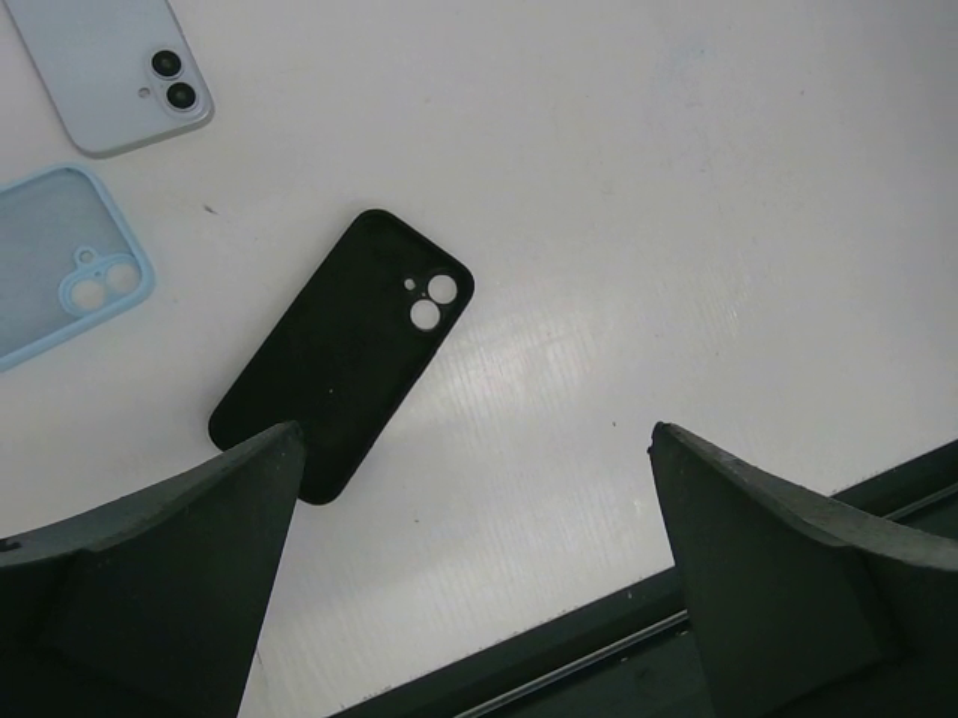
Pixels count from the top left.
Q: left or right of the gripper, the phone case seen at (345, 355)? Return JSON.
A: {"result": "left"}
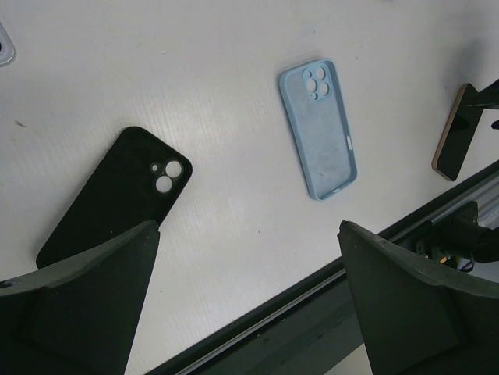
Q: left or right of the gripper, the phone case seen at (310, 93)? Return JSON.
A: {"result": "right"}
